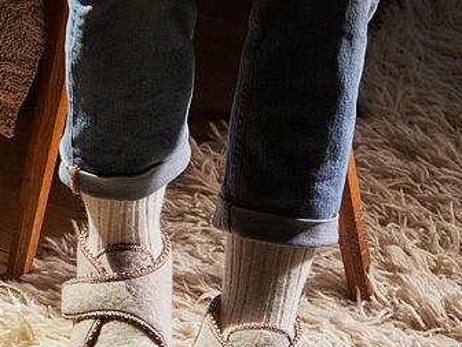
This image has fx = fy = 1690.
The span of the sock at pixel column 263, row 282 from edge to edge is 0.3 ft.
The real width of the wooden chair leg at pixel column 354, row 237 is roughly 0.1 ft.
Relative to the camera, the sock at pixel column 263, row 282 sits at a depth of 5.5 ft.
